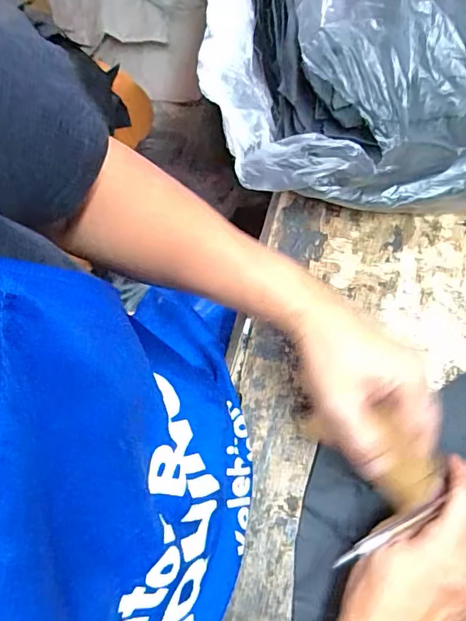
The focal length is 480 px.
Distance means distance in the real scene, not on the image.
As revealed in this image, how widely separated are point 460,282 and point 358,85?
6.86 inches

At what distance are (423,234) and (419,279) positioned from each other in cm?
4.2

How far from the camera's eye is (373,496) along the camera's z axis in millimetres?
325

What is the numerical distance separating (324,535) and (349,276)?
0.20m

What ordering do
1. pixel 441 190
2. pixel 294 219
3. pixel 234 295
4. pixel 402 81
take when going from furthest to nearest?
pixel 294 219
pixel 441 190
pixel 402 81
pixel 234 295

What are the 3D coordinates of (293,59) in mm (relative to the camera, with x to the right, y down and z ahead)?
(49, -197, 379)

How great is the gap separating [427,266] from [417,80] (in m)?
0.14

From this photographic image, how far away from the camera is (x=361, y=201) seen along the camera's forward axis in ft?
1.25

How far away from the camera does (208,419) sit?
33.0 centimetres

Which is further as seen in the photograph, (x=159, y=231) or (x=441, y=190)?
(x=441, y=190)

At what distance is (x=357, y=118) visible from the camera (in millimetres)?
347

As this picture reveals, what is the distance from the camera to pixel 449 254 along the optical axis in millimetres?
388

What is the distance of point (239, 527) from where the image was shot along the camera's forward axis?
32.2cm

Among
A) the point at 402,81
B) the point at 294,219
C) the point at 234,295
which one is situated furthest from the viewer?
the point at 294,219

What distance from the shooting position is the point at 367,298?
38.5cm

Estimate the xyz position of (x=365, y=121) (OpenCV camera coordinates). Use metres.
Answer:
(0.098, -0.137, 0.343)

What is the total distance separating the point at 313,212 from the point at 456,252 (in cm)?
12.6

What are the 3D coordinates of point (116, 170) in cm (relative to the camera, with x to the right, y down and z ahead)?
(-7.0, -8.7, 31.4)

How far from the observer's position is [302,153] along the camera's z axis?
0.36 metres

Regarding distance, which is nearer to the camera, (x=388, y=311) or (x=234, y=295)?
(x=234, y=295)

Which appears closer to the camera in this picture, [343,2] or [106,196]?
[106,196]

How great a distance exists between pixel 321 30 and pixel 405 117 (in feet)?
0.28

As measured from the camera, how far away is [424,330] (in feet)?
1.22
